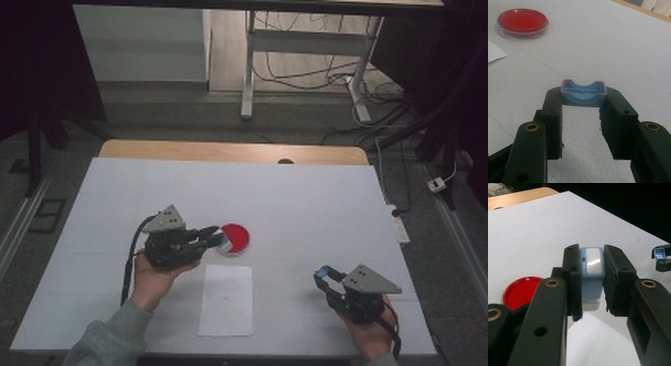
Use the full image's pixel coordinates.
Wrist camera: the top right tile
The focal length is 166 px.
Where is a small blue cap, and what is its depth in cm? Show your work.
Location: (582, 94)
Edges: (561, 92), (606, 94)
Size in pixels = √((606 - 561)² + (94 - 92)²) = 45 px
Physical size ≈ 2.2 cm
Depth = focal length × physical size / size in pixels = 166 × 2.2 / 45 = 8.1 cm
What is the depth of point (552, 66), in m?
0.213
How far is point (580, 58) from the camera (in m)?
0.231
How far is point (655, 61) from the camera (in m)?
0.247
